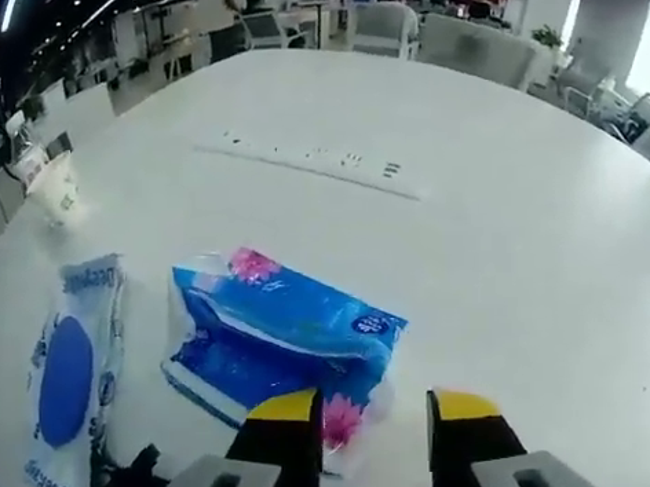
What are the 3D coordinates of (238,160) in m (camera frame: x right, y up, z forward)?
(-0.100, 0.095, 0.313)

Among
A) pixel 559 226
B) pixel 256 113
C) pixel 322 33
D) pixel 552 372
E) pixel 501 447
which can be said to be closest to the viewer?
pixel 501 447

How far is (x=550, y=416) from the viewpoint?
0.115m

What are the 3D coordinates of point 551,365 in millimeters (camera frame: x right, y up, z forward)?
(148, -80, 137)

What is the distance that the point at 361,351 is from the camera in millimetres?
114

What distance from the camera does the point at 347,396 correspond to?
130 millimetres

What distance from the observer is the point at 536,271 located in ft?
0.624

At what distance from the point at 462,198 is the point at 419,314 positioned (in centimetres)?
13.6

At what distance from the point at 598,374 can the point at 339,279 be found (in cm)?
20.9

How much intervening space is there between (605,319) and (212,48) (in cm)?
380.6

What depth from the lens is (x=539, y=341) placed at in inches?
5.93

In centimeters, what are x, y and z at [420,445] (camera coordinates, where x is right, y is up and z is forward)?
(4.7, -10.7, 12.1)

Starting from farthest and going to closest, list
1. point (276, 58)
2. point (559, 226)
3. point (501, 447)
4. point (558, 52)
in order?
point (558, 52) → point (276, 58) → point (559, 226) → point (501, 447)

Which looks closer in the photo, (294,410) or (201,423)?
(294,410)

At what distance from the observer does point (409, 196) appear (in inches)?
10.07

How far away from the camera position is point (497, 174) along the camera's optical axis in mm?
281

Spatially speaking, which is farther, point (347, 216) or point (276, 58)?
point (276, 58)

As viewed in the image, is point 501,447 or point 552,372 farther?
point 552,372

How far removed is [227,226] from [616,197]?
1.661 feet

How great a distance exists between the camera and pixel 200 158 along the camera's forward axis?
1.070 feet

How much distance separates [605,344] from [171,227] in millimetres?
388

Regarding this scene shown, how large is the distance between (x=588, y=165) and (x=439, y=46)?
2.758 ft

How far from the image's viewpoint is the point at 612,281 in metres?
0.173
